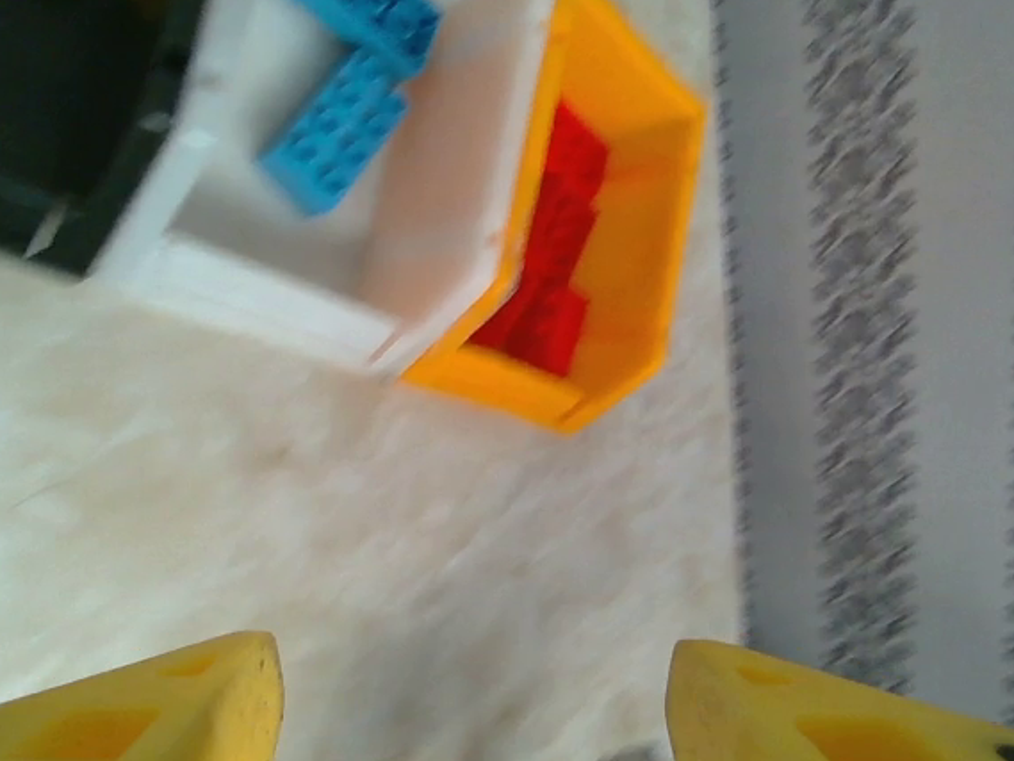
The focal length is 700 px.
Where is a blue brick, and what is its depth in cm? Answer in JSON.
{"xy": [318, 159], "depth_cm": 27.3}
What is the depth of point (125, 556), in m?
0.26
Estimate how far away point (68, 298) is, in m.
0.24
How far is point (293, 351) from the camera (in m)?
0.30
